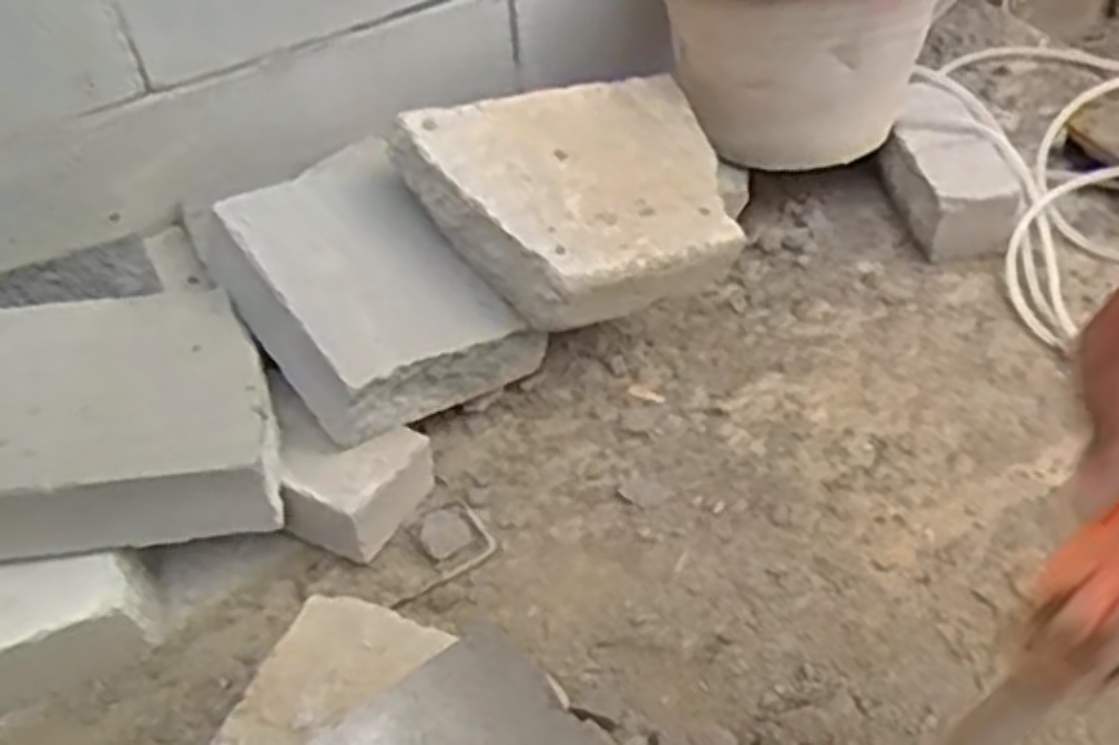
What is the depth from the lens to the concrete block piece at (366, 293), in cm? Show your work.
Edges: (187, 213), (542, 357)
Physical span across the line of sight ≈ 31.6 cm
Span in pixels = √((542 - 187)² + (357 - 213)²) = 383 px
Focal length ≈ 1130 px
Distance = focal length · physical span / span in pixels = 1130 · 31.6 / 383 = 93.2 cm
